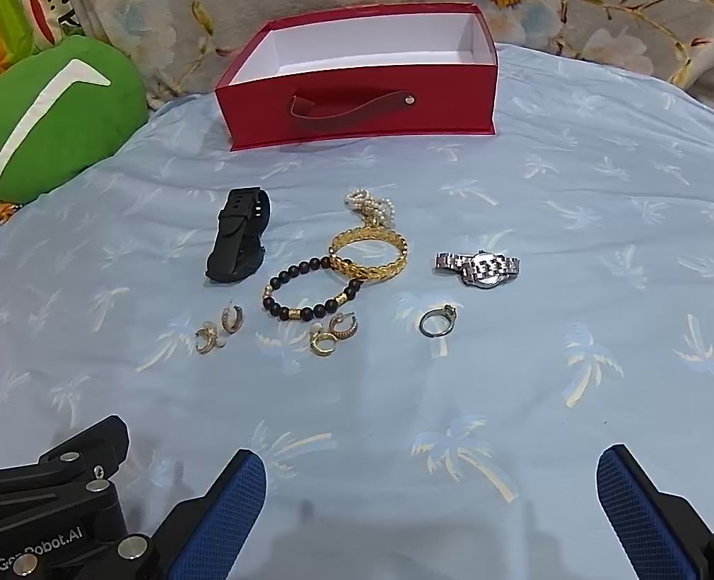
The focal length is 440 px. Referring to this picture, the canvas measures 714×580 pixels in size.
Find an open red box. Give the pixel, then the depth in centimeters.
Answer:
(360,87), 45.3 centimeters

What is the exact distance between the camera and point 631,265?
11.12 inches

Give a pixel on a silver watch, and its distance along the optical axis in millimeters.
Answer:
(478, 268), 284 millimeters

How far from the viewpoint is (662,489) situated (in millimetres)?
158

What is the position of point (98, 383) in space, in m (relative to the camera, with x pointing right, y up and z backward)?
(-0.184, -0.059, -0.264)

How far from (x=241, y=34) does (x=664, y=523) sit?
0.79 metres

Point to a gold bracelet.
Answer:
[370,253]

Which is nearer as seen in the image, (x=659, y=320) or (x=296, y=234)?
(x=659, y=320)

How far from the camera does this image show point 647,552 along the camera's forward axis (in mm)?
64

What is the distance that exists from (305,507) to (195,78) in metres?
0.76

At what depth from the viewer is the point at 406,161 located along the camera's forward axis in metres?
0.44

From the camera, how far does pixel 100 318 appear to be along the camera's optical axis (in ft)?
1.03

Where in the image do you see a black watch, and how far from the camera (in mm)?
[240, 235], 324 mm

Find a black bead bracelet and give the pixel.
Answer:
(309, 292)

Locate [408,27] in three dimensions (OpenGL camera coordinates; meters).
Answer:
(0.063, 0.415, -0.598)

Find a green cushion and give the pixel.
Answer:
(52, 115)

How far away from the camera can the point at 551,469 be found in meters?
0.18

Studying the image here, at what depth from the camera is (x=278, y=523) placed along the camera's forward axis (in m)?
0.18

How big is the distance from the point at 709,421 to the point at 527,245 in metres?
0.18

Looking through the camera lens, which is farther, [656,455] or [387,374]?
[387,374]

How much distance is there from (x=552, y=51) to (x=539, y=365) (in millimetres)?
622

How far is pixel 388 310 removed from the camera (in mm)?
276
